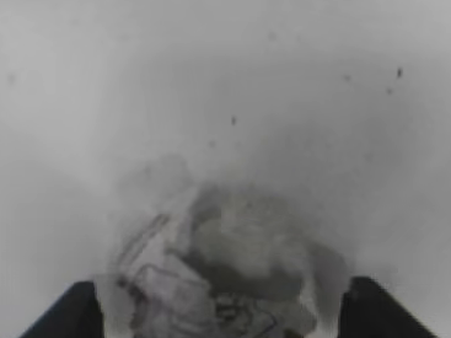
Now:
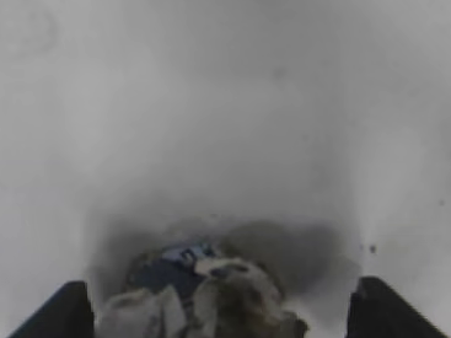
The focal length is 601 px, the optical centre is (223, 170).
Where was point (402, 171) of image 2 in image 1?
out of view
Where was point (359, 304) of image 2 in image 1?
on the gripper
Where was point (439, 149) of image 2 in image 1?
out of view
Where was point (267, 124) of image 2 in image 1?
out of view
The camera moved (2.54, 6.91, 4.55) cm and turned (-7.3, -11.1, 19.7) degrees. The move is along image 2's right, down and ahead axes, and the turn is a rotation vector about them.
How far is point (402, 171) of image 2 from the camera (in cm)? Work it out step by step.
In image 1: out of view, so can't triangulate
Estimated depth ≈ 11.3 cm
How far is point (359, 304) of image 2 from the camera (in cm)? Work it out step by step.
In image 1: it moves with the camera, so can't triangulate
Estimated depth ≈ 10.8 cm
